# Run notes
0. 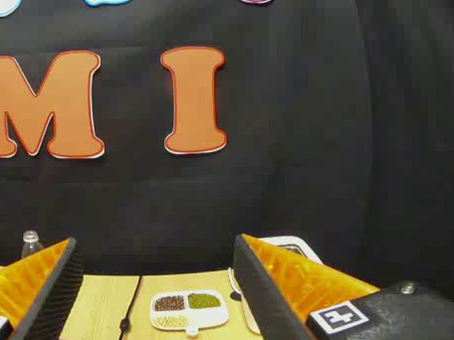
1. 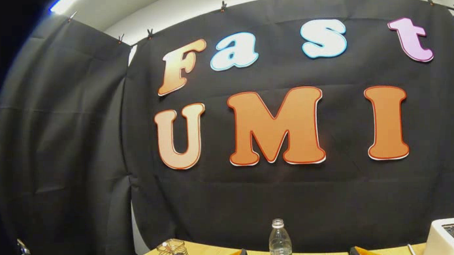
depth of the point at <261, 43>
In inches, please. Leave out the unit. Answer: 34.0
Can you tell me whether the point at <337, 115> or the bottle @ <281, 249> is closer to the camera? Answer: bottle @ <281, 249>
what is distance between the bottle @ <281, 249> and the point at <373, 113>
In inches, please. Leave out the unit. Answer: 23.7
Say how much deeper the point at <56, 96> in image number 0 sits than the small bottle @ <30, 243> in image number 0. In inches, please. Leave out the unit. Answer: 6.4
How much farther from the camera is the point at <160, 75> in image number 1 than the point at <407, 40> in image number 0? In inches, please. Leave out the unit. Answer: 14.8
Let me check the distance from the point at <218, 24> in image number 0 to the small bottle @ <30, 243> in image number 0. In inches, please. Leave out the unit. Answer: 30.1
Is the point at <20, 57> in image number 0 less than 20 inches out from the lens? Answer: no
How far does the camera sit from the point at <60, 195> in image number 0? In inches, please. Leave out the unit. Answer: 30.5
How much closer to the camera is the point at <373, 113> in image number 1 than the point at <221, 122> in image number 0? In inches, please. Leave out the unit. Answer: 8.7
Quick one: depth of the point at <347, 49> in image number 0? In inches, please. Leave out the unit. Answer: 33.4
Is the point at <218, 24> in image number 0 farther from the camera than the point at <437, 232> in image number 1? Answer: yes
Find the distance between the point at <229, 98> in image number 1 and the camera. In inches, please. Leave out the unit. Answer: 34.2
